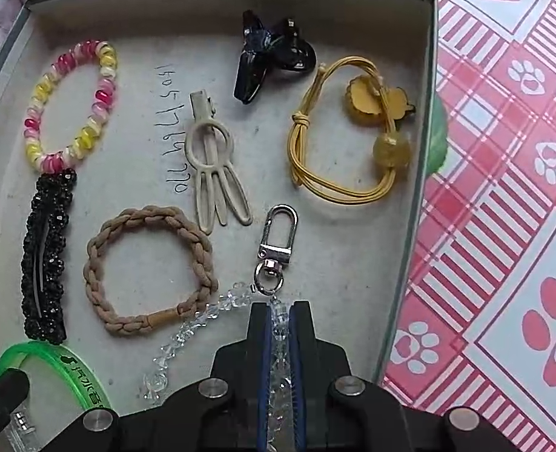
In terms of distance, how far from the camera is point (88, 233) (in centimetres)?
15.0

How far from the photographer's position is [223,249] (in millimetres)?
138

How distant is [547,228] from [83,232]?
19.7cm

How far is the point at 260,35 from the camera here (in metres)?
0.130

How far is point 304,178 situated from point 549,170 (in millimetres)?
104

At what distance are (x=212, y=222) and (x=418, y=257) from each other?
0.078 m

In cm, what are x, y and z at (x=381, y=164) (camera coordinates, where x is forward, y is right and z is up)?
(12.9, 3.7, 2.2)

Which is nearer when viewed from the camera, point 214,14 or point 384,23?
point 384,23

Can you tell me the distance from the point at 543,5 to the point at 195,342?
0.235 m

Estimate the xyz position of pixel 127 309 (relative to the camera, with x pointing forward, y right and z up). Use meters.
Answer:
(0.141, -0.062, -0.035)

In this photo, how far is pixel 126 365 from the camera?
0.139 meters

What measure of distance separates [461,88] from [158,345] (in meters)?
0.164

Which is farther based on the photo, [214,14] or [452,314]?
[214,14]

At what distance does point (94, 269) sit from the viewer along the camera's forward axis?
5.60 inches

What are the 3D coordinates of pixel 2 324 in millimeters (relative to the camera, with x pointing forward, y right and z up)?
(159, -152, -55)

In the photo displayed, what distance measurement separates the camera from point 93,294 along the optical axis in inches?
5.49

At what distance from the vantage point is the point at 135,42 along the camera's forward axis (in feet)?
0.529

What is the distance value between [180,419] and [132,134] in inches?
4.99

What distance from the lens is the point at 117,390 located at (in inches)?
5.44

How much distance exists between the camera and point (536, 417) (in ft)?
0.355

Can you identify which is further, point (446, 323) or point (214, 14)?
point (214, 14)
